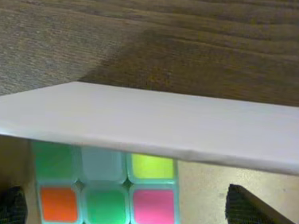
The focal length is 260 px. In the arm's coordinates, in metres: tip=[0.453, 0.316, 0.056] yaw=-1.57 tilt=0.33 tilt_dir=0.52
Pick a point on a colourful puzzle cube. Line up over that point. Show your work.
Colourful puzzle cube: at (104, 199)
Going straight down, the gripper lands at: (121, 192)
Offset right in the picture ≈ -0.007 m
Offset up in the picture ≈ -0.003 m
Picture right, in the arm's axes = (cos(yaw), sin(yaw)) = (cos(-1.57), sin(-1.57)) = (0.001, -1.000)
Picture up, in the arm's axes = (-sin(yaw), cos(yaw)) = (1.000, 0.001)
Move = offset right × picture right + offset up × picture up = -0.007 × (0.001, -1.000) + (-0.003) × (1.000, 0.001) = (-0.003, 0.007) m
Goal = tip + move = (0.453, 0.316) + (-0.003, 0.007) = (0.450, 0.323) m
Distance to move = √((-0.003)² + 0.007²) = 0.008 m
Lined up before moving (within 0.02 m)? 0.008 < 0.02, so yes
